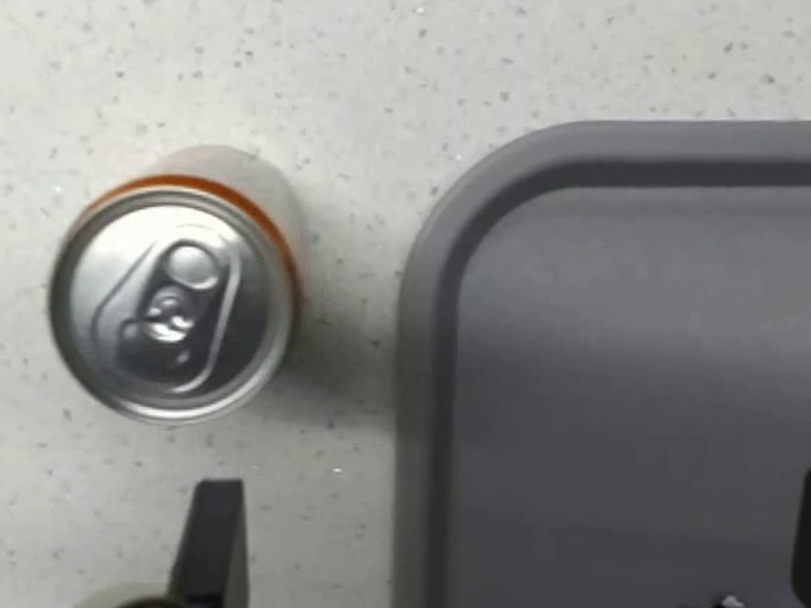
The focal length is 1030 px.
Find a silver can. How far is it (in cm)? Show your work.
Position in the image: (172, 279)
Edges: (54, 274), (297, 292)
Size in pixels = √((297 - 54)² + (292 - 274)²) = 244 px
True size ≈ 5.3 cm
Distance from the camera = focal length × true size / size in pixels = 1030 × 5.3 / 244 = 22.4 cm
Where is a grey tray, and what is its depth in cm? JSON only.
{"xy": [723, 307], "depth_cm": 33.2}
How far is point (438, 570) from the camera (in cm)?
35.7
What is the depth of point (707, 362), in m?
0.337
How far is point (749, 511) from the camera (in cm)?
35.3
